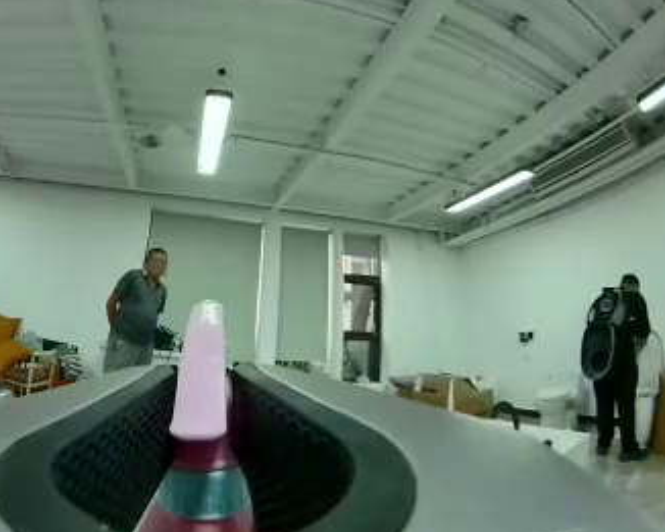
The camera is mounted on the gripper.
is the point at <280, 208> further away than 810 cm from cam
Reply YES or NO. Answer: NO
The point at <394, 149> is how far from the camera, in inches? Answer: about 124.2 in
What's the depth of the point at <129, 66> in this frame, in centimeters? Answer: about 156.8 cm
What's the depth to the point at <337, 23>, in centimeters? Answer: about 161.7 cm
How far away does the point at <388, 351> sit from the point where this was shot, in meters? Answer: about 4.623 m
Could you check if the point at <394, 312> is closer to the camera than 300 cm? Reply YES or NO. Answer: NO
